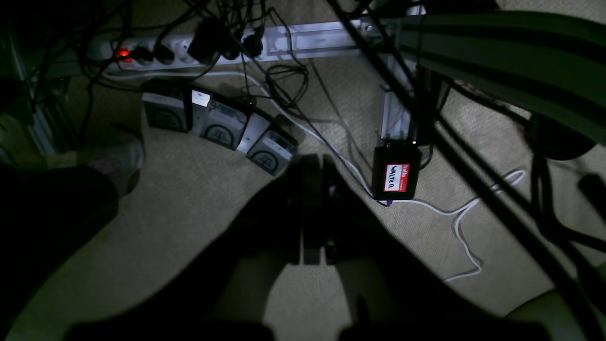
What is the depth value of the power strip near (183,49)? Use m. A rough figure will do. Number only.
0.46
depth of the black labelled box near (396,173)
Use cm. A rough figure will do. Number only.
59
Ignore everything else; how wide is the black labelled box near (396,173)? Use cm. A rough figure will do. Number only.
10
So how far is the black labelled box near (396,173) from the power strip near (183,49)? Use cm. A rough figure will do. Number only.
50
